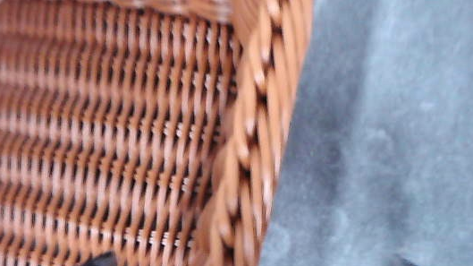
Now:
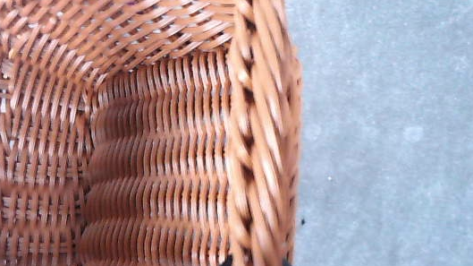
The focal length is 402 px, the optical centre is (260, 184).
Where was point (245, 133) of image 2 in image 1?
moved
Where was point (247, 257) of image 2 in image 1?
moved
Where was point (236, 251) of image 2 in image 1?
moved
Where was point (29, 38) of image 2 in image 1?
out of view
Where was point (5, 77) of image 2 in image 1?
out of view
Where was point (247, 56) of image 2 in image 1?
moved
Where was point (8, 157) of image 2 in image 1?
out of view
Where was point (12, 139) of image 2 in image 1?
out of view
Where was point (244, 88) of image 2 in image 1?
moved
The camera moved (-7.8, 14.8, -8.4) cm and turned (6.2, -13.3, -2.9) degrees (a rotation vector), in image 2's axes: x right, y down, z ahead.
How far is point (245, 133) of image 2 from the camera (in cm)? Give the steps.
Match in image 1: it moved, so can't triangulate
Depth by eye ≈ 10.2 cm
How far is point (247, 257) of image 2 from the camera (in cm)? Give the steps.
Match in image 1: it moved, so can't triangulate
Depth by eye ≈ 10.0 cm
